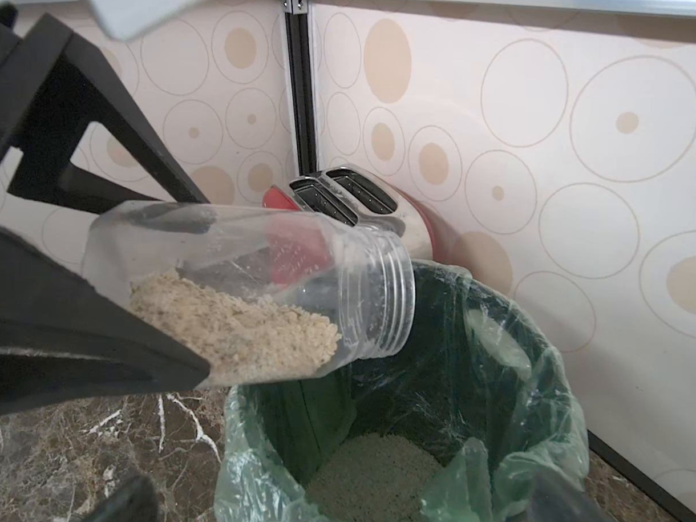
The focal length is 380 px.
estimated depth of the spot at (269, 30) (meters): 0.683
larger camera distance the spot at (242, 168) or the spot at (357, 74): spot at (242, 168)
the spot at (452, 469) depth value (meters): 0.180
